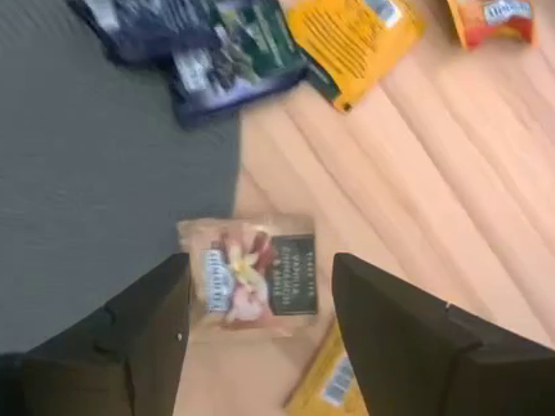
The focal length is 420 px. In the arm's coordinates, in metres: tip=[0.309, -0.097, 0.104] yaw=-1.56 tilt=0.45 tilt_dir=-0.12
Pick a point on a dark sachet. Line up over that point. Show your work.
Dark sachet: at (148, 9)
Spot straight below the gripper: (234, 253)
Offset right in the image ≈ -0.046 m
Offset up in the image ≈ 0.123 m
Image right, in the arm's axes = (cos(yaw), sin(yaw)) = (cos(-1.56), sin(-1.56)) = (0.011, -1.000)
Image up, in the arm's axes = (-sin(yaw), cos(yaw)) = (1.000, 0.011)
Move = offset right · image right + offset up · image up = -0.046 · (0.011, -1.000) + 0.123 · (1.000, 0.011) = (0.122, 0.047) m
Goal = tip + move = (0.309, -0.097) + (0.122, 0.047) = (0.431, -0.050) m
Distance to move = √(0.122² + 0.047²) = 0.131 m
Lined up before the move (within 0.02 m)? 0.131 ≥ 0.02, so no
